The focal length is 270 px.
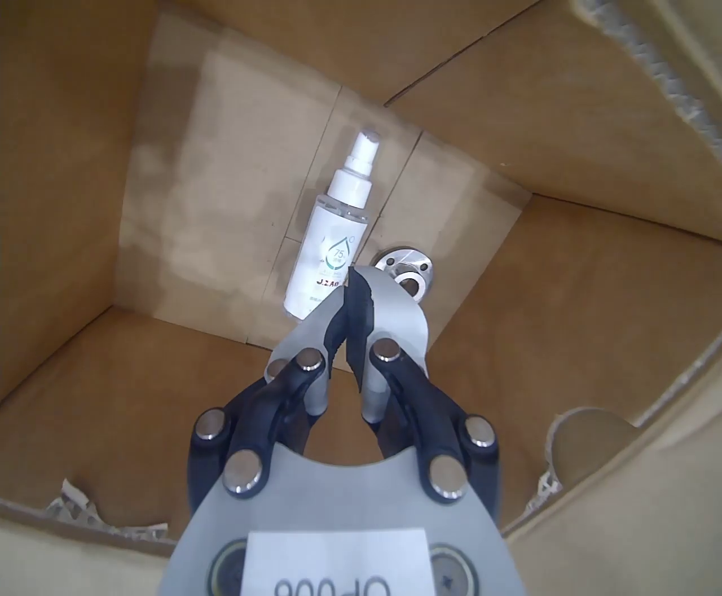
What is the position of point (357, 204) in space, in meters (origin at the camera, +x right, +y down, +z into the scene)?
(0.005, -0.055, 0.176)

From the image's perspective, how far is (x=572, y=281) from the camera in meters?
0.163

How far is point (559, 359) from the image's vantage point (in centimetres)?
15.8

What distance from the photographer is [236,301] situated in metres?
0.229

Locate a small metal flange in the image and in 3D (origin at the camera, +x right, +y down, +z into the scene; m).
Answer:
(408, 270), at (0.046, -0.014, 0.210)

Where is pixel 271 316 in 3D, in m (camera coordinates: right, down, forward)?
(-0.069, 0.024, 0.240)

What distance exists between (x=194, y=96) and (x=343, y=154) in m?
0.098

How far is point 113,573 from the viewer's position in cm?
10.7

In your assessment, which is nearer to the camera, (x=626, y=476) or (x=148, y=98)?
(x=626, y=476)

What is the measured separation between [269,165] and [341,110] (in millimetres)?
60

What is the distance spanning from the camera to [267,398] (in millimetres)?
74

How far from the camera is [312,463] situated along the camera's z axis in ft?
0.197

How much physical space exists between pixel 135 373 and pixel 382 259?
0.193 metres

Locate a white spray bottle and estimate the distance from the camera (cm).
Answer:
(333, 248), 18.0 cm

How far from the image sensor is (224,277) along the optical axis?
0.219 metres

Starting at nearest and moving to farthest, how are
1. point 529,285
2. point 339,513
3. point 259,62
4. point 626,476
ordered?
point 339,513 → point 626,476 → point 259,62 → point 529,285

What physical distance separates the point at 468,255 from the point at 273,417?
210mm

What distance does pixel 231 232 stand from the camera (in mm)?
204

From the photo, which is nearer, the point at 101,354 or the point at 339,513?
the point at 339,513
